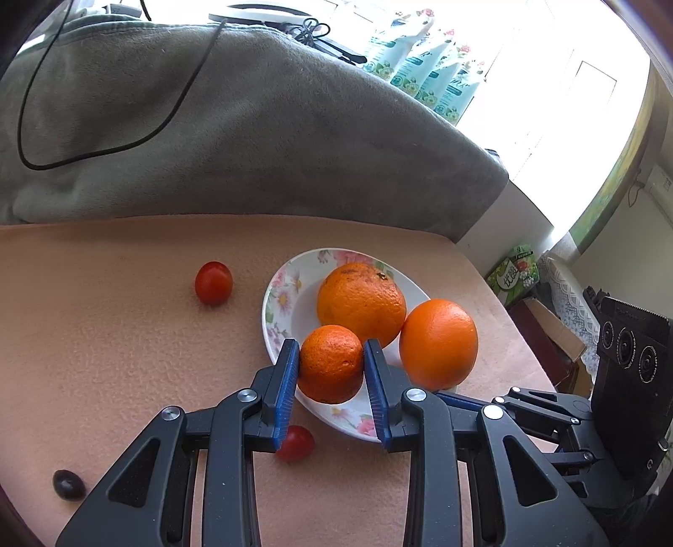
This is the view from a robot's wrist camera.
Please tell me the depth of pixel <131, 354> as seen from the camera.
approximately 13.0cm
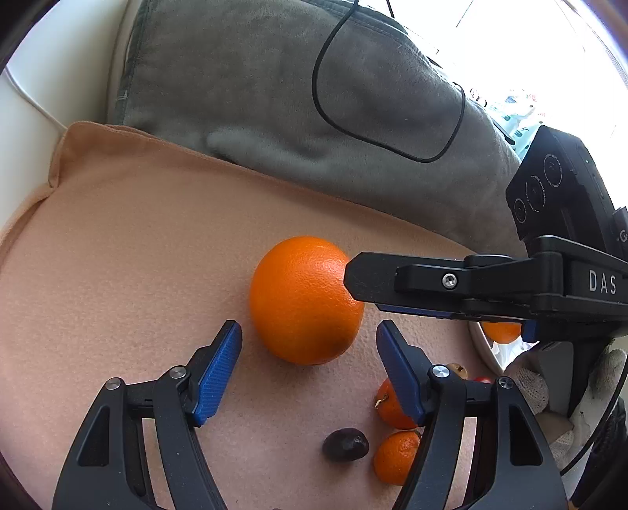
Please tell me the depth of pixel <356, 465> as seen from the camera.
approximately 10.0cm
